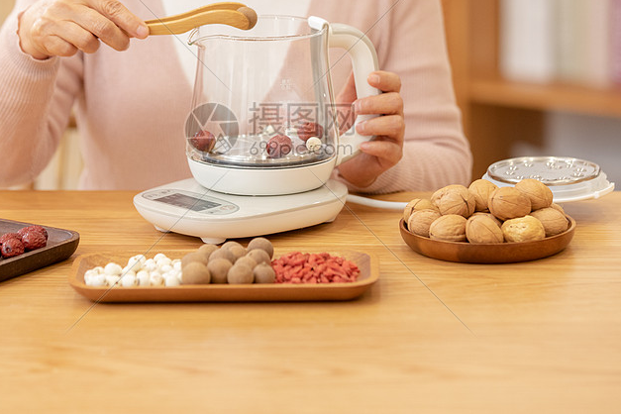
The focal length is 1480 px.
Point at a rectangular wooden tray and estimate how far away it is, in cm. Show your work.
Position in the image: (223, 289)
Endpoints: (71, 286), (377, 277)
Size in pixels = sqrt((377 - 71)**2 + (286 - 277)**2) = 306 px
True size ~ 26.3 cm
Depth = focal length * true size / size in pixels = 1480 * 26.3 / 306 = 127.2 cm
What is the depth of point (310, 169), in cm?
146.2
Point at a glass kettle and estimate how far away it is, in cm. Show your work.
Position in the image: (272, 105)
Endpoints: (209, 188), (336, 24)
Size in pixels = sqrt((336 - 209)**2 + (188 - 24)**2) = 207 px
True size ~ 20.4 cm
Depth = focal length * true size / size in pixels = 1480 * 20.4 / 207 = 145.9 cm
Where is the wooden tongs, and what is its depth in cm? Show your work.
Position in the image: (205, 17)
Endpoints: (148, 26), (257, 14)
Size in pixels = sqrt((257 - 148)**2 + (26 - 14)**2) = 110 px
True size ~ 10.7 cm
Depth = focal length * true size / size in pixels = 1480 * 10.7 / 110 = 144.0 cm
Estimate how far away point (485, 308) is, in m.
1.257
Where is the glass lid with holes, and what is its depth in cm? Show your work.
Position in the image: (554, 176)
Endpoints: (488, 167), (614, 184)
Size in pixels = sqrt((614 - 488)**2 + (184 - 167)**2) = 127 px
True size ~ 13.0 cm
Depth = focal length * true size / size in pixels = 1480 * 13.0 / 127 = 151.5 cm
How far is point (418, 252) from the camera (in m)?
1.392
